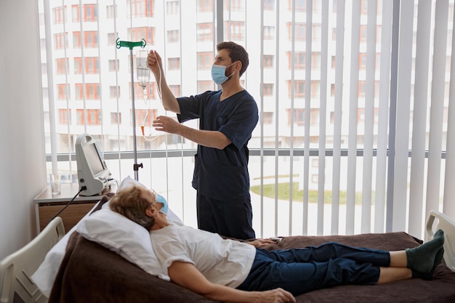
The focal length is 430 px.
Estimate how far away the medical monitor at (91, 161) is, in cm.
237.9
